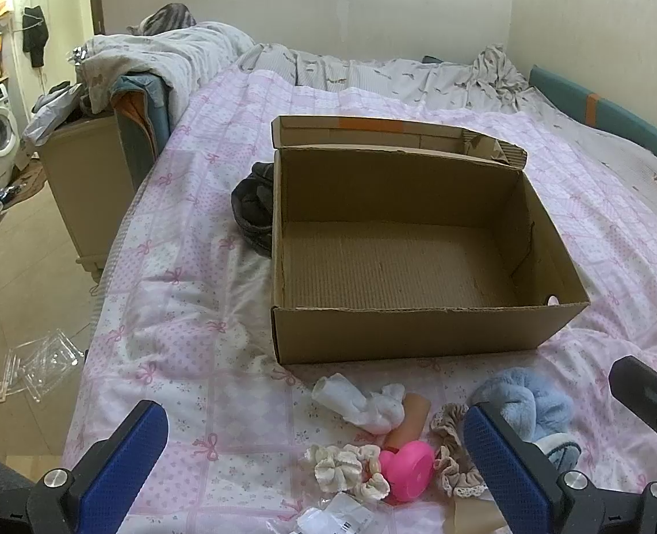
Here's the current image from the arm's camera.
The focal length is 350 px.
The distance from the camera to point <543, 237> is 331 millimeters.
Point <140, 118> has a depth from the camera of 490 millimeters.
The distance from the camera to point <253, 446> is 237 millimeters.
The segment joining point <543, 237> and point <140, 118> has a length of 601 millimeters.
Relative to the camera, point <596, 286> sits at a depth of 384 millimeters.
